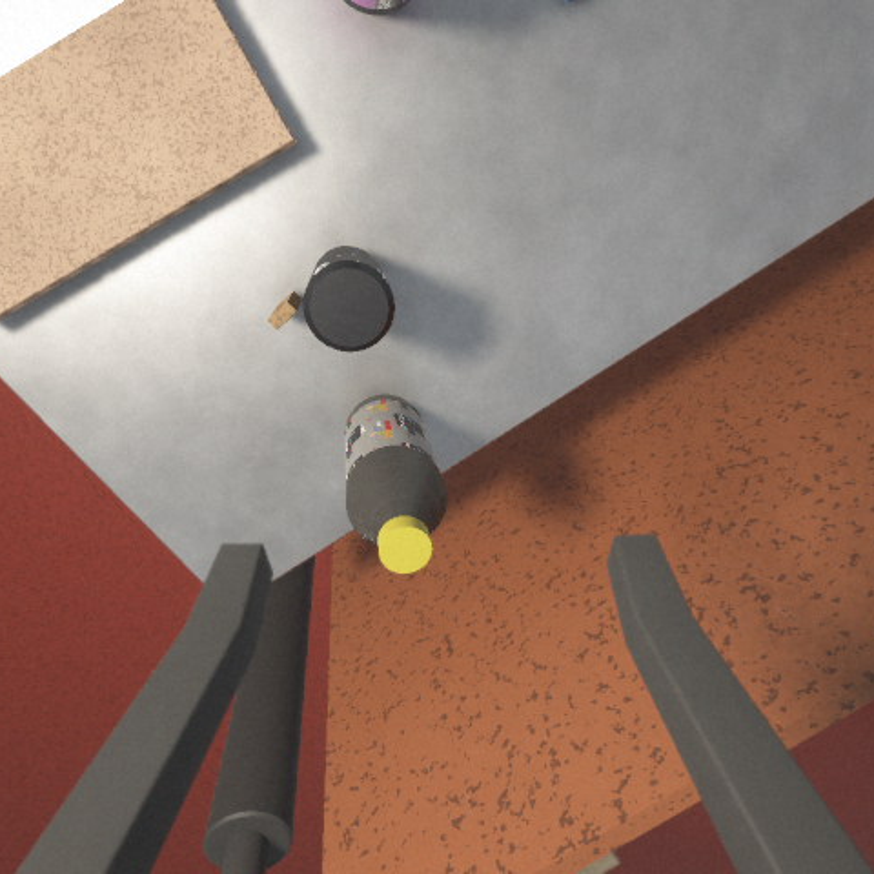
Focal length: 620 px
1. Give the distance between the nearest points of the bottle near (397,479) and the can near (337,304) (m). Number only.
0.069
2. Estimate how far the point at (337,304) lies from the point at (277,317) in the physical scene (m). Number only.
0.088
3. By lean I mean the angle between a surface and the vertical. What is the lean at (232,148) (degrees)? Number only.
90
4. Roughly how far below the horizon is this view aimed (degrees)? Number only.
68
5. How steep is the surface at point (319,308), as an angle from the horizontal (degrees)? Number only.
2
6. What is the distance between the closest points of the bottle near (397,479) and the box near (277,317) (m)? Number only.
0.091
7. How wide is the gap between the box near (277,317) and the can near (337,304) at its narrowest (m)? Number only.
0.011
